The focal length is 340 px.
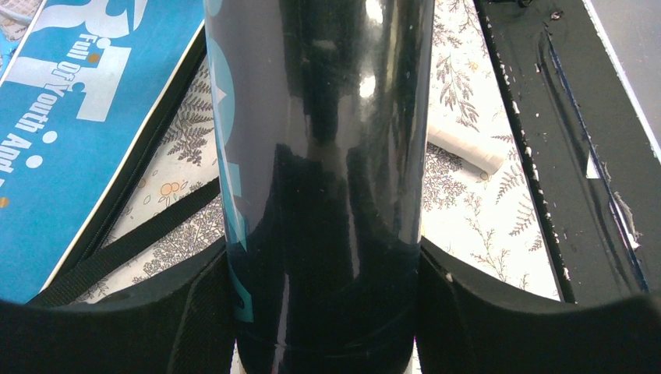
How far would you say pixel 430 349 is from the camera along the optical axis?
0.328ft

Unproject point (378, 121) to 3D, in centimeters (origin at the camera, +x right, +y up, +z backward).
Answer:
(1.1, 1.6, -7.8)

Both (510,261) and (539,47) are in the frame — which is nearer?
(510,261)

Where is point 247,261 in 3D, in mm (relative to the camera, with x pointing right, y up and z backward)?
(-23, -19, -91)

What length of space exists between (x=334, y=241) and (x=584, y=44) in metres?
0.427

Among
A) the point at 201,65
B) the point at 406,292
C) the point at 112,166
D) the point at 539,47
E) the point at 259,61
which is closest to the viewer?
the point at 259,61

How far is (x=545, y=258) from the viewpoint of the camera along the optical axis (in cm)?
27.9

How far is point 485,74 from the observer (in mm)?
348

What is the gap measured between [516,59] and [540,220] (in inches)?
7.03

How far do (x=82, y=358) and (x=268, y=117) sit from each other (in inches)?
2.15

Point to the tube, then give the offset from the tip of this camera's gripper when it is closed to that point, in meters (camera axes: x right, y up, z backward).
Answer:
(327, 156), offset (0.001, 0.027, 0.072)

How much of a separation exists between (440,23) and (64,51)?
1.260ft

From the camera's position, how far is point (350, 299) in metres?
0.089

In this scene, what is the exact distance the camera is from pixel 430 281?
0.099m

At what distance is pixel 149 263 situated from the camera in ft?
0.888

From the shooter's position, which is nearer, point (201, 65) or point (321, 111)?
point (321, 111)

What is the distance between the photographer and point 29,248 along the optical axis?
24.8cm

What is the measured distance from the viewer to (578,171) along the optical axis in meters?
0.308
